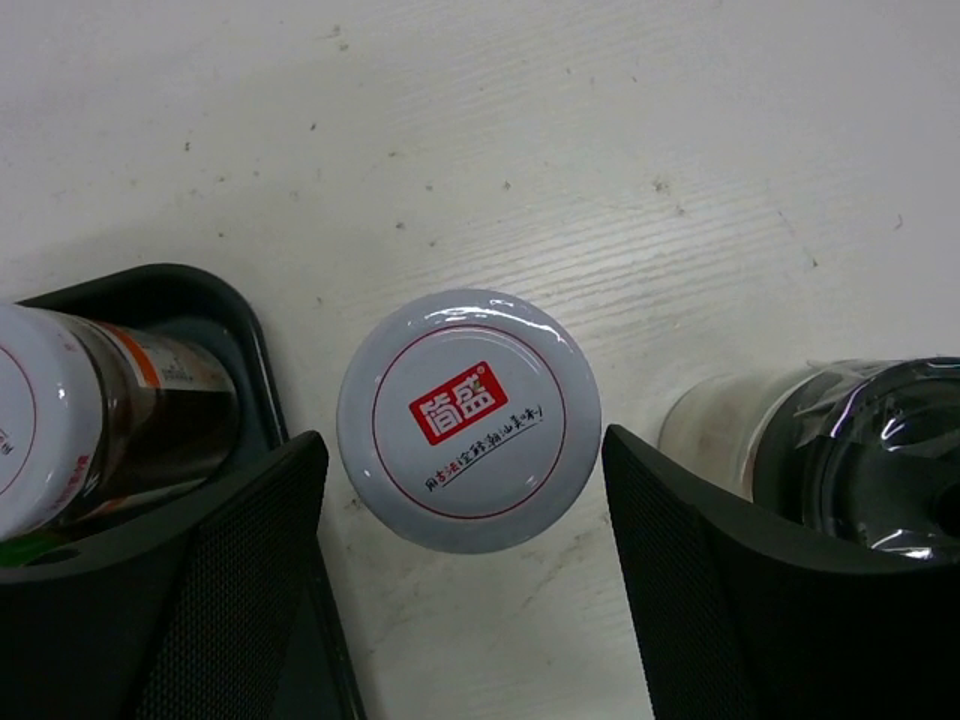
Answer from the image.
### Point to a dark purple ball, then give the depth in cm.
I can't answer that: there isn't a dark purple ball in the photo.

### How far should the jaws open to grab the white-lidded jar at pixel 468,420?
6.1 centimetres

